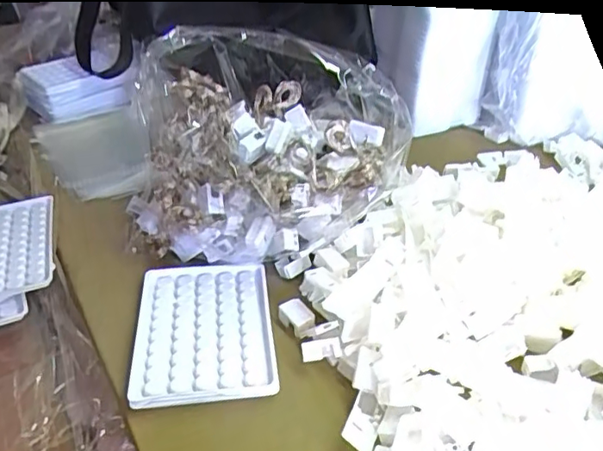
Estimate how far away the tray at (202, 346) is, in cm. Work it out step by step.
Edges: (127, 385), (280, 384)
Physical size ≈ 11.0 cm
Size in pixels = √((280 − 127)² + (385 − 384)²) = 153 px
Focal length ≈ 570 px
Distance from the camera = focal length × physical size ÷ size in pixels = 570 × 11.0 ÷ 153 = 41.0 cm
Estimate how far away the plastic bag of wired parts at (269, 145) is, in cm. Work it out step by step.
Edges: (139, 118), (411, 118)
Physical size ≈ 22.6 cm
Size in pixels = 411 − 139 = 272 px
Distance from the camera = focal length × physical size ÷ size in pixels = 570 × 22.6 ÷ 272 = 47.4 cm
